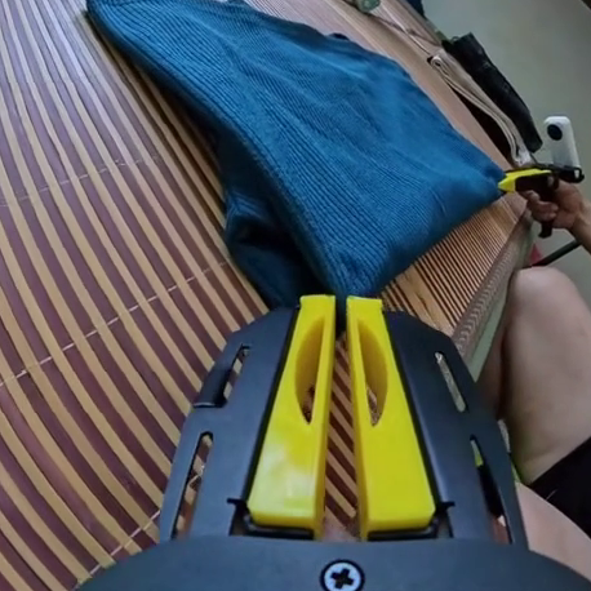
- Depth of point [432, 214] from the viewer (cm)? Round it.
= 33
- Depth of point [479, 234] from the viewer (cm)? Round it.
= 48
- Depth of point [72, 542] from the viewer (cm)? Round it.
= 11
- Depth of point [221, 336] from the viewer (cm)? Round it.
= 19
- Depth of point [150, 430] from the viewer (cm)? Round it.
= 15
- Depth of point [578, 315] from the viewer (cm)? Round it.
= 49
